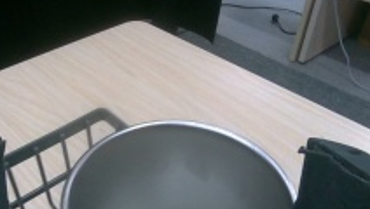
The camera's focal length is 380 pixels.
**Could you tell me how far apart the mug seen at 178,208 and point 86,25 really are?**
1019 mm

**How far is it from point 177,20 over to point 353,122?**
1175 mm

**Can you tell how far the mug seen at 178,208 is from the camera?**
196 mm

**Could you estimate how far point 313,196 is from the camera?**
97 mm

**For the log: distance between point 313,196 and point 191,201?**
104 mm

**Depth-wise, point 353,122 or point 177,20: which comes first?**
point 353,122

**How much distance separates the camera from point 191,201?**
193 mm

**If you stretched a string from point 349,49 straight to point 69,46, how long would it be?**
1671 mm

